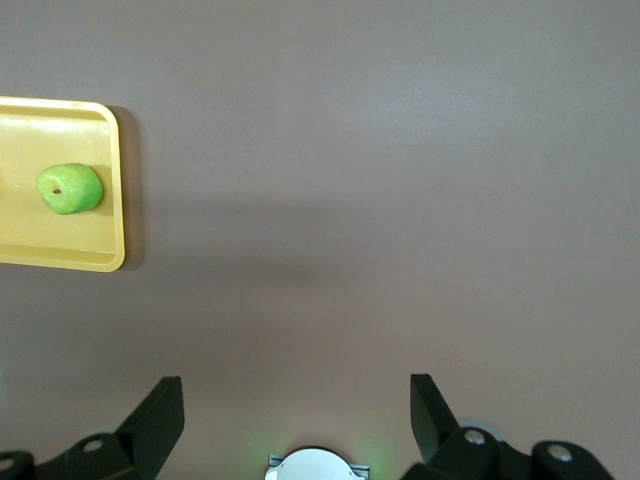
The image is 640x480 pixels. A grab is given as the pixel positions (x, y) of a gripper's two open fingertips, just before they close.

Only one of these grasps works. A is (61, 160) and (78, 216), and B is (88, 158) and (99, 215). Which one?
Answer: A

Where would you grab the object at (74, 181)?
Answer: [[63, 158], [79, 217]]

